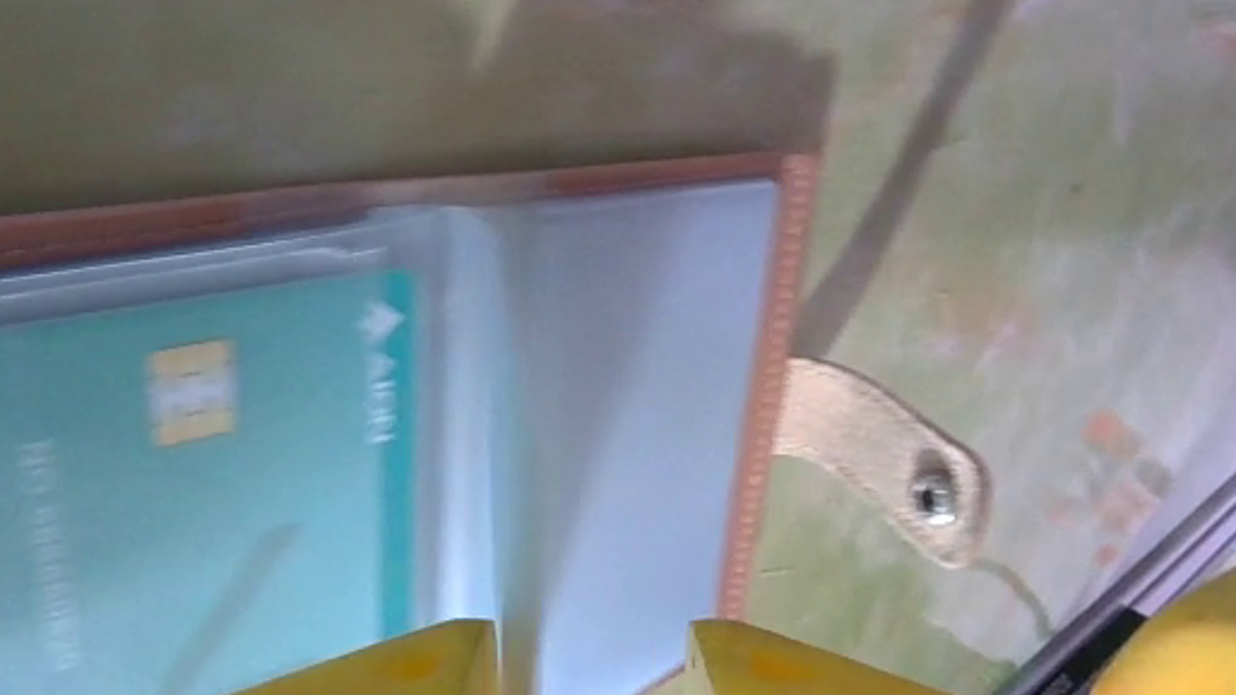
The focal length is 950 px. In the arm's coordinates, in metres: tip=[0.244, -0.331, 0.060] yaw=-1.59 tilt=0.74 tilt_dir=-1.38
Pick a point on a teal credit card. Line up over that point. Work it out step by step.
Teal credit card: pixel (150, 503)
Going straight down, the gripper lands at: (408, 470)
Offset right in the picture ≈ -0.030 m
Offset up in the picture ≈ 0.007 m (measured parallel to the ground, though from here the point appears below the landing spot)
Picture right, in the arm's axes = (cos(yaw), sin(yaw)) = (cos(-1.59), sin(-1.59)) = (-0.019, -1.000)
Picture up, in the arm's axes = (-sin(yaw), cos(yaw)) = (1.000, -0.019)
Move = offset right * picture right + offset up * picture up = -0.030 * (-0.019, -1.000) + 0.007 * (1.000, -0.019) = (0.008, 0.030) m
Goal = tip + move = (0.244, -0.331) + (0.008, 0.030) = (0.252, -0.301) m
Length of the move = sqrt(0.008^2 + 0.030^2) = 0.031 m
Lined up to begin with (within 0.02 m)? 0.031 >= 0.02, so no
